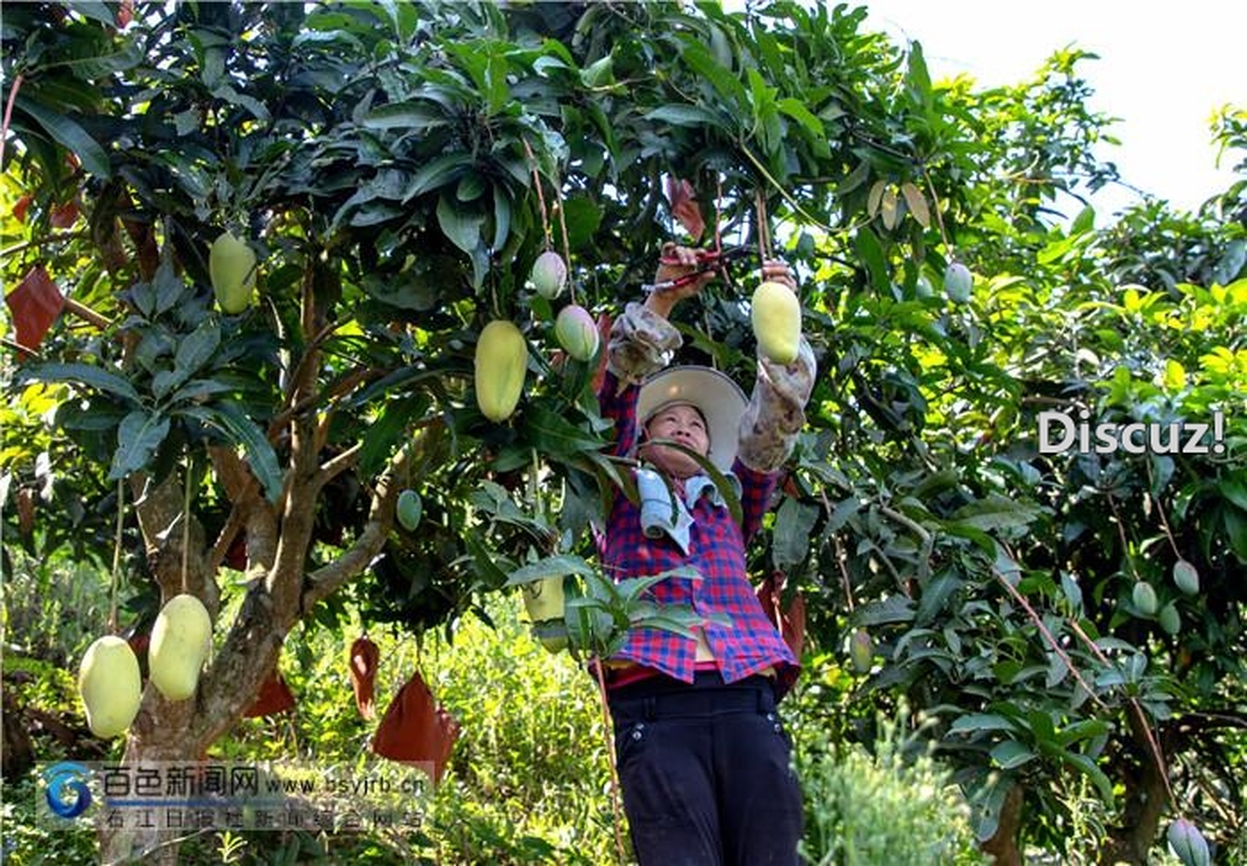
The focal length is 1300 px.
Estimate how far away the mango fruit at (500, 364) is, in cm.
169.6
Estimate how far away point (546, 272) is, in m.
1.669
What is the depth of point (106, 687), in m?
1.700
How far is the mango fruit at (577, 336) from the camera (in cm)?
171.8
